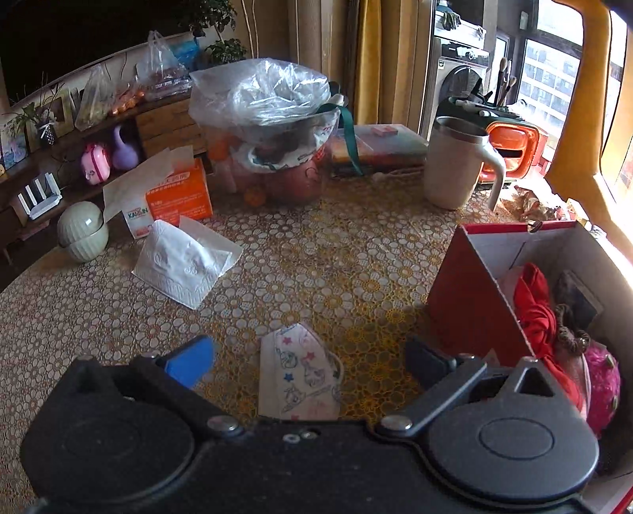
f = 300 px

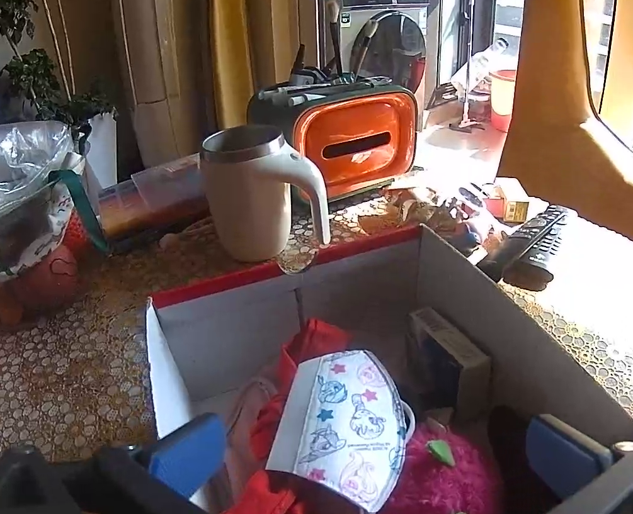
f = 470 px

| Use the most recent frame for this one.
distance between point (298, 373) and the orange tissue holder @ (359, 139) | 35.8cm |
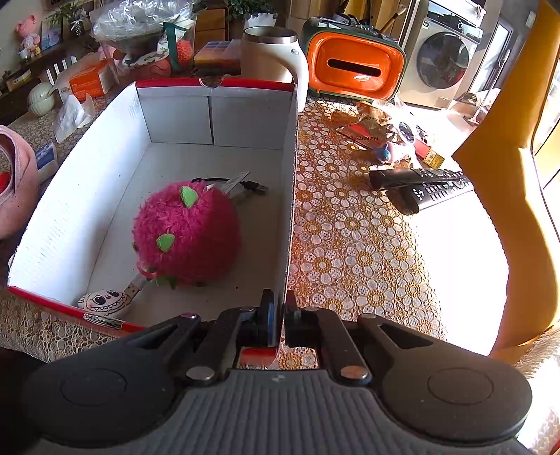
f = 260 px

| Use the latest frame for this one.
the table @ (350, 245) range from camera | 25.4cm |
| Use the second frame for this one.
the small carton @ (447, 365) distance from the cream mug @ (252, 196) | 25.0cm |
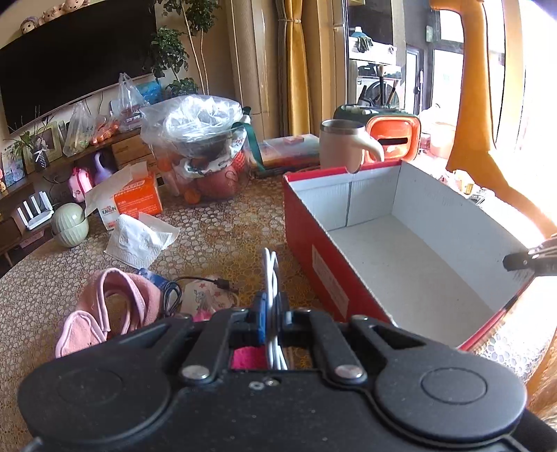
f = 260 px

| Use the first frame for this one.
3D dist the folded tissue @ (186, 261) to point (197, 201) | 9.3cm |
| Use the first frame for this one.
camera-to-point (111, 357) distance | 24.6cm |
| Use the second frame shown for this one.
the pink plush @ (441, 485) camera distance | 19.0cm |
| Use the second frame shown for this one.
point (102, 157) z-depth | 153.4cm |
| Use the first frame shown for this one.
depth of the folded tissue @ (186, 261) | 32.3cm |
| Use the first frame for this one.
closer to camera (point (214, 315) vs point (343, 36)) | point (214, 315) |
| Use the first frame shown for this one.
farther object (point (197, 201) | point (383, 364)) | point (197, 201) |
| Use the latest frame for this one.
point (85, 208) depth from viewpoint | 40.5cm |
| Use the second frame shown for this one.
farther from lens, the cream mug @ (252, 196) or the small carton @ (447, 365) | the cream mug |
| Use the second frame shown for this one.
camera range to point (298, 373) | 26.0cm |
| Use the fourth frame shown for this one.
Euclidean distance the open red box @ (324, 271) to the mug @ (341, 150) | 26.8cm |
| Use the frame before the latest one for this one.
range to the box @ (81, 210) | 19.1cm |
